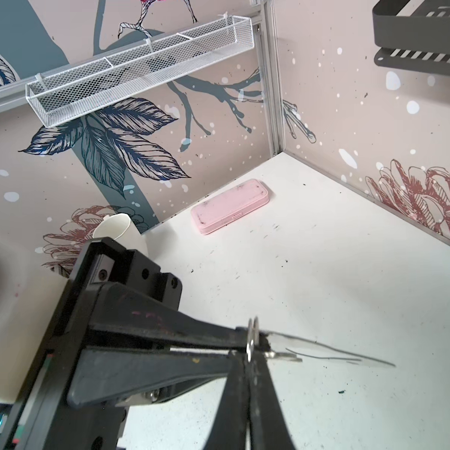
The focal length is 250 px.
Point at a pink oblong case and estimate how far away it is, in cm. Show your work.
Pixel: (221, 210)
Opposite edges: (195, 223), (265, 188)
Size in pixels = √((265 - 195)² + (223 - 188)²) = 78 px
Real size ≈ 20.3 cm
Distance from the camera = focal length · real size / size in pixels = 250 · 20.3 / 78 = 65.1 cm
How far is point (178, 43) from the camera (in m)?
0.549
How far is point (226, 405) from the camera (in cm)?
6.9
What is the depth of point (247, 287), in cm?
52.0
